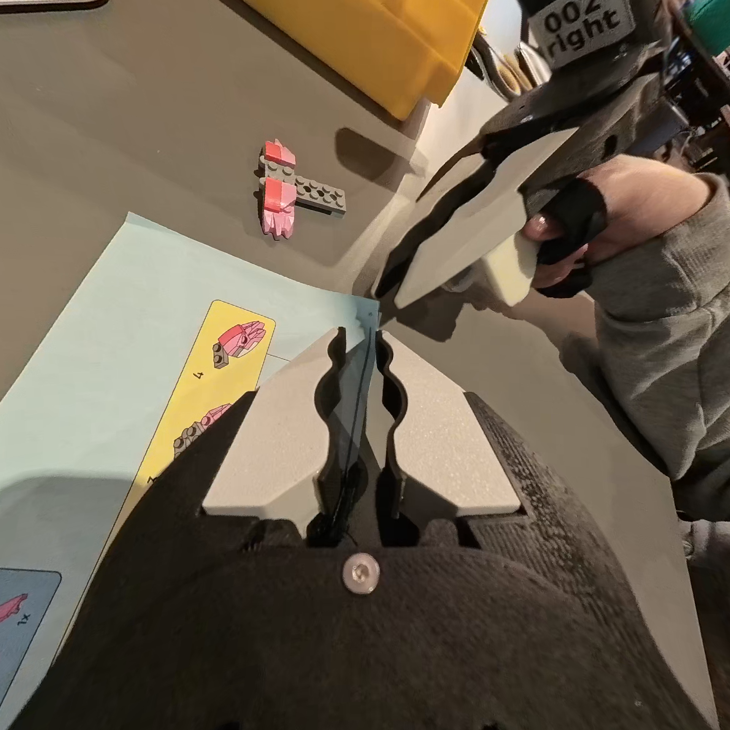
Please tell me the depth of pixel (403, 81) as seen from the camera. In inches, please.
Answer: Around 9.0 inches.
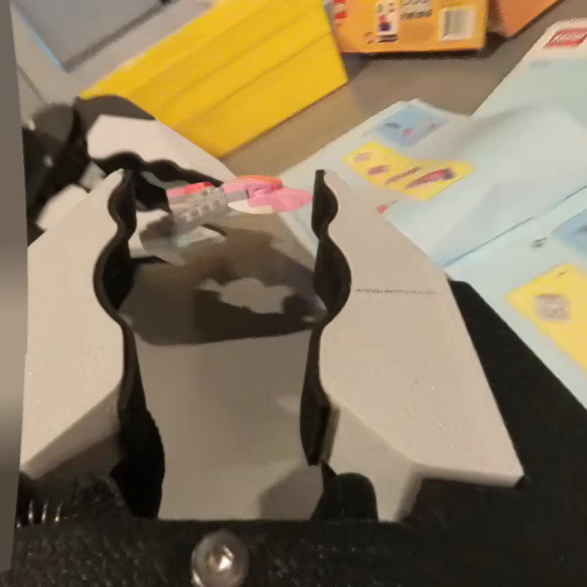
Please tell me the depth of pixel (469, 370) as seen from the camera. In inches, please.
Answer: Around 3.2 inches.
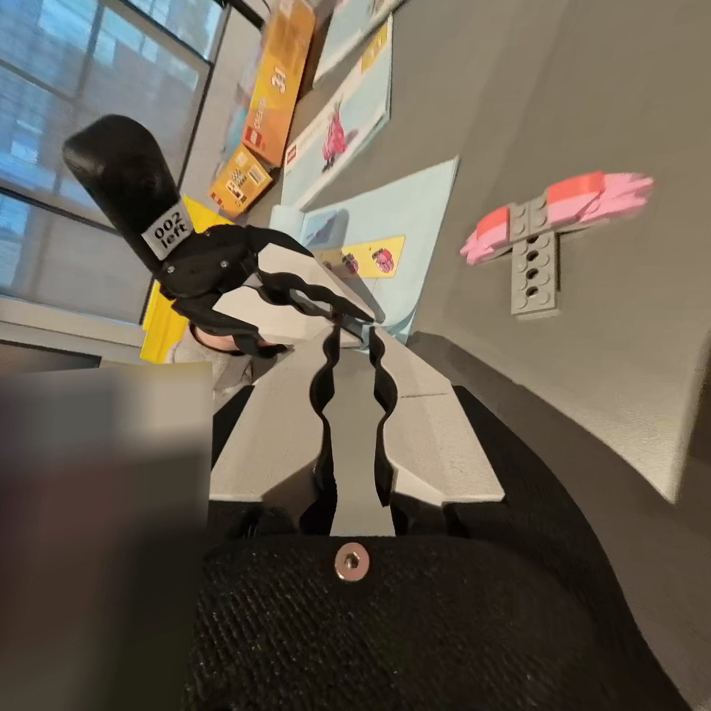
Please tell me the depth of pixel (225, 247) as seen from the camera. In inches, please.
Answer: Around 8.6 inches.
